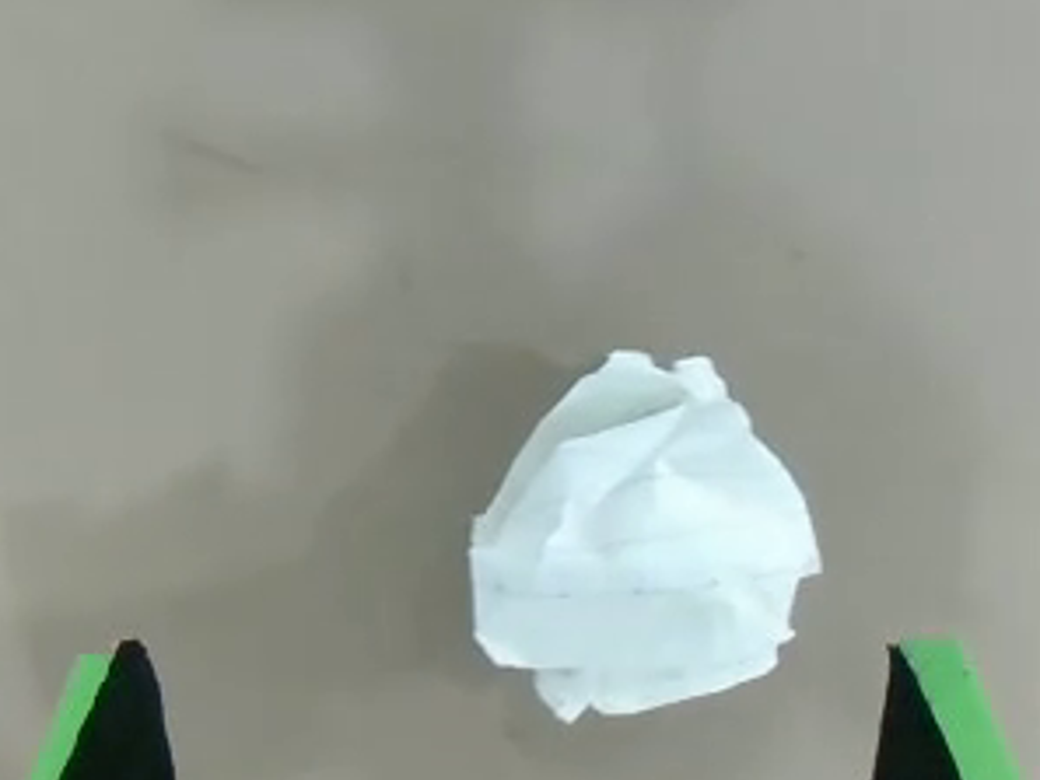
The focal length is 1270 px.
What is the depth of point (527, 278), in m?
0.190
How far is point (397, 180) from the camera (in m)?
0.187
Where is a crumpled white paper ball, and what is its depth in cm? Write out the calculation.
Location: (639, 533)
Edge pixels: (491, 657), (771, 453)
Size in the image = √((771 − 491)² + (657 − 453)²) = 346 px
True size ≈ 4.6 cm
Distance from the camera = focal length × true size ÷ size in the image = 1270 × 4.6 ÷ 346 = 16.9 cm
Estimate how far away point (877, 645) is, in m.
0.202
